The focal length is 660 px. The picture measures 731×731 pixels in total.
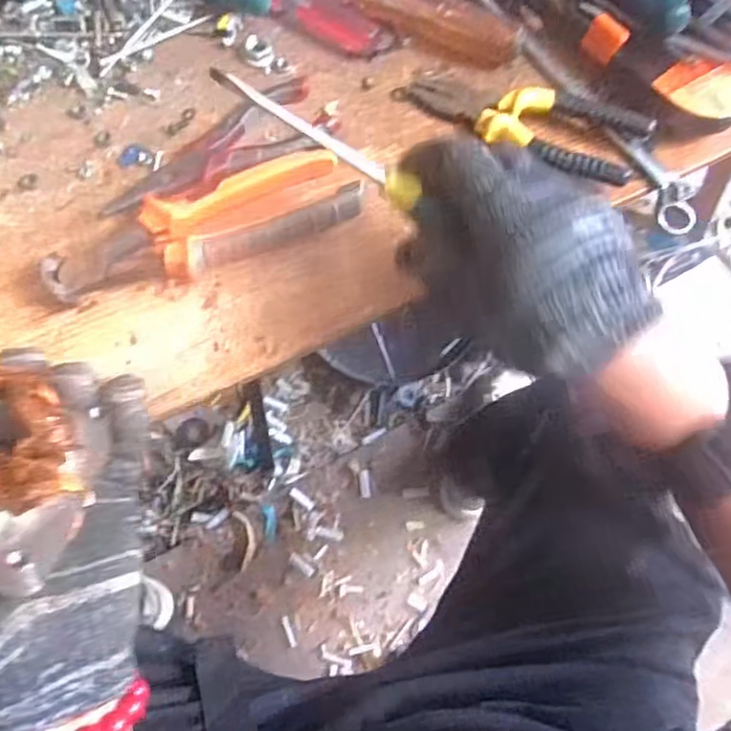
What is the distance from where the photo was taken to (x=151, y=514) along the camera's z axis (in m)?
1.053

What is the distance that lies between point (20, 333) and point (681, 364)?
1.200 meters

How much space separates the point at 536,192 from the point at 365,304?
13.7cm

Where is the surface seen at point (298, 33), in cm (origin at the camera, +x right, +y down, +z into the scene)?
(-4.9, -23.8, 47.0)

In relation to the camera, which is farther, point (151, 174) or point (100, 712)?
point (151, 174)

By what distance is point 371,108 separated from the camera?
0.454m

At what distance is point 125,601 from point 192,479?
2.670 feet

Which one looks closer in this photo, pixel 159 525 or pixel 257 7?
pixel 257 7

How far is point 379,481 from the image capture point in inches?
42.43

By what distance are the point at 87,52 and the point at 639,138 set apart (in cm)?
37.8

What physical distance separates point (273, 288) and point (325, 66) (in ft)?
0.571

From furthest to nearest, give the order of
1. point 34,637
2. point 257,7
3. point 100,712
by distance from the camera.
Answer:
point 257,7 → point 100,712 → point 34,637

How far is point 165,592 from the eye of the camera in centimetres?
94.5

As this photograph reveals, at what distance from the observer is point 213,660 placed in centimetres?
50.0

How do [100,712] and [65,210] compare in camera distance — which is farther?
[65,210]

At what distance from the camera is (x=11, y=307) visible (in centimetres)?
39.6

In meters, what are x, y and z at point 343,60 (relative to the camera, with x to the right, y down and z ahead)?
(-0.016, -0.216, 0.466)

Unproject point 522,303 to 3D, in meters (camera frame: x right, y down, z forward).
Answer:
(0.070, -0.028, 0.298)

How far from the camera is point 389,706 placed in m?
0.448

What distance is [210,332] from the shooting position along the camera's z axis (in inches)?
15.78

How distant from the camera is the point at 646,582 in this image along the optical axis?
50.6 cm

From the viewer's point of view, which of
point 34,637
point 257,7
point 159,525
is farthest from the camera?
point 159,525

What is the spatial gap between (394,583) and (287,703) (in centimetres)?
56.7
